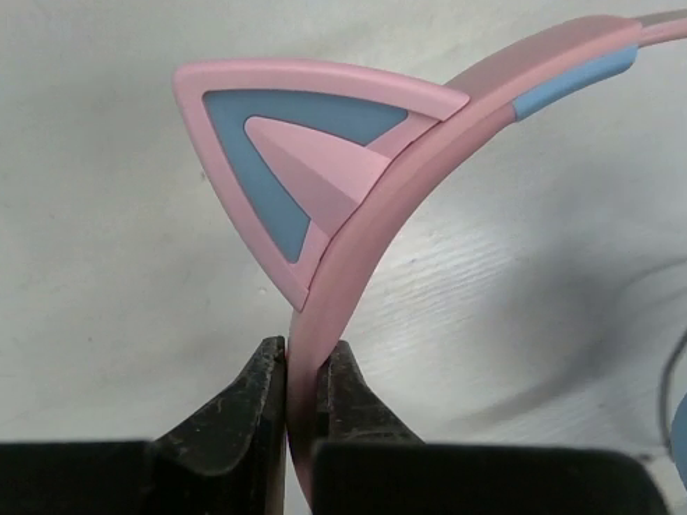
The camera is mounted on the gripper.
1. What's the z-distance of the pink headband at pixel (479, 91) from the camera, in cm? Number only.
10.4
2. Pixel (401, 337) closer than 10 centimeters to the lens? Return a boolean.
false
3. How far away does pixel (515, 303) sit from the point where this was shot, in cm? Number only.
26.1
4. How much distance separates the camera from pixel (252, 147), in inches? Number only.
4.2
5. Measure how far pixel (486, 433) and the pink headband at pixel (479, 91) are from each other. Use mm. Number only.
207
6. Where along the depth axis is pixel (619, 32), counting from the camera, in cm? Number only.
10.1
